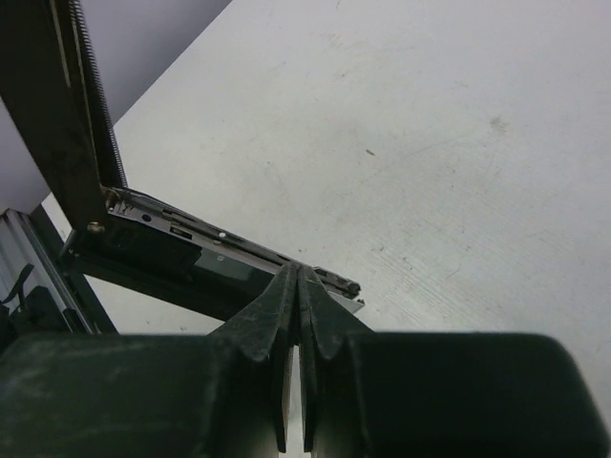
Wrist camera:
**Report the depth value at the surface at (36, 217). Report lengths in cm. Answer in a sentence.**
The surface at (36, 217) appears at a camera distance of 59.5 cm.

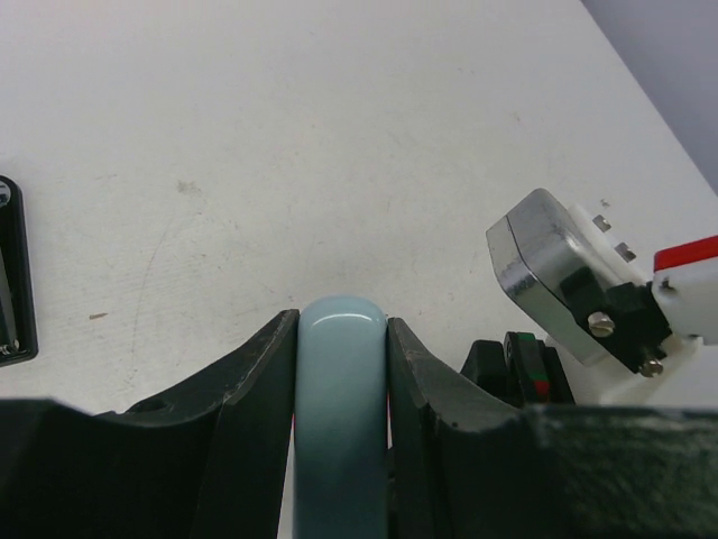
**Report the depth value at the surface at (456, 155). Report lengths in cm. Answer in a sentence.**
The surface at (456, 155) appears at a camera distance of 47.7 cm.

